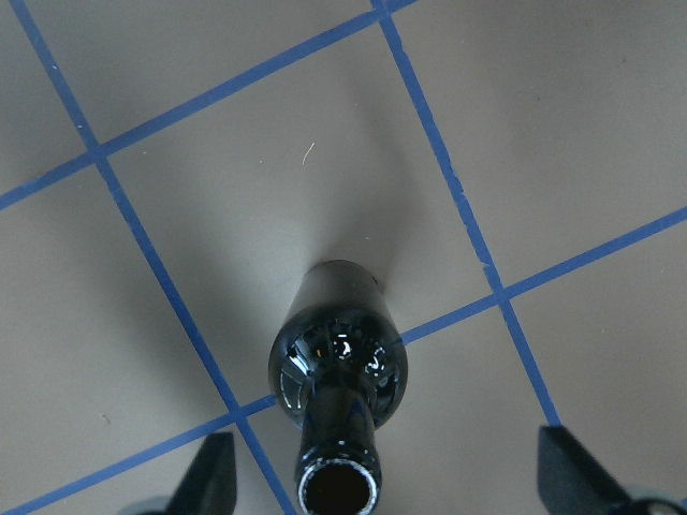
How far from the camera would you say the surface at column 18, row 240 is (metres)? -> 0.392 m.
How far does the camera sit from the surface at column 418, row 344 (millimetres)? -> 409 mm.
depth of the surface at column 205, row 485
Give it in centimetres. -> 11.5 cm.
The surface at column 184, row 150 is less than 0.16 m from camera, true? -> No.
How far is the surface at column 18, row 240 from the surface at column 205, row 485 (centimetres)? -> 36.6 cm.
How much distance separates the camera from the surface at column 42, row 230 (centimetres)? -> 39.1 cm.
